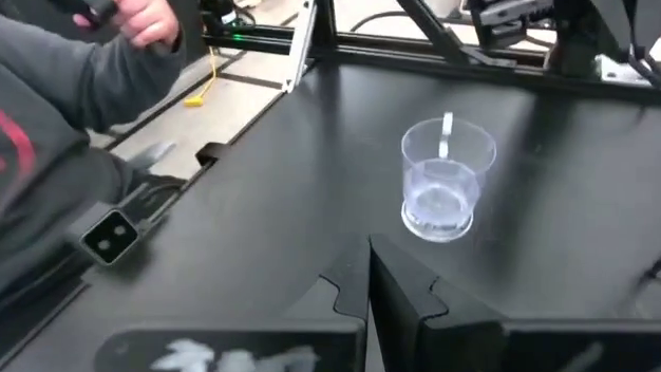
Operator: Is the surface at <639, 308> set back farther from the camera than the surface at <571, 122>?
A: Yes
B: No
Robot: B: No
Operator: The surface at <339, 140> is how far from the camera?
A: 42.8 centimeters
B: 29.5 centimeters
Robot: A: 42.8 centimeters
Operator: 50 centimeters — is the surface at <377, 350> closer than that to the camera?
A: Yes
B: No
Robot: A: Yes
Operator: What's the distance to the surface at <54, 359> from the camera position?
A: 14.2 centimeters
B: 55.6 centimeters
C: 110.2 centimeters
D: 28.1 centimeters
Robot: D: 28.1 centimeters
Operator: Can you tell how far the surface at <372, 196> is from the camera?
A: 68.0 centimeters
B: 18.7 centimeters
C: 9.8 centimeters
D: 35.7 centimeters
Robot: D: 35.7 centimeters
Operator: the depth at the surface at <499, 218>?
A: 31.4 centimeters
B: 50.6 centimeters
Robot: A: 31.4 centimeters
Operator: Q: distance between the surface at <571, 122> and the surface at <499, 218>?
A: 27.1 centimeters
B: 11.5 centimeters
C: 7.5 centimeters
D: 17.7 centimeters
Robot: D: 17.7 centimeters
